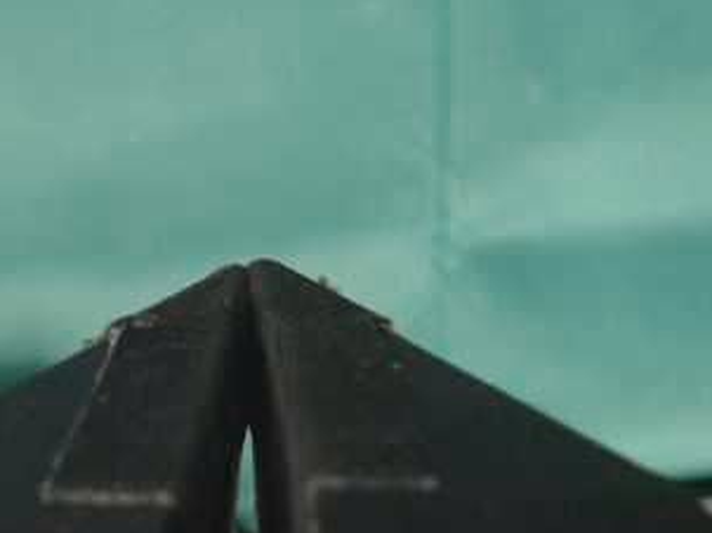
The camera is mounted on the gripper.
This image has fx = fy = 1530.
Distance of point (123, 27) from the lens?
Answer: about 38.1 centimeters
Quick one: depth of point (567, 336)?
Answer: about 44.2 centimeters
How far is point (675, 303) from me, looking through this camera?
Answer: about 44.7 centimeters
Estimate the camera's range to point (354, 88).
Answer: about 40.1 centimeters
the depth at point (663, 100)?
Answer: about 42.4 centimeters
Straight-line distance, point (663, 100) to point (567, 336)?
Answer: about 7.2 centimeters
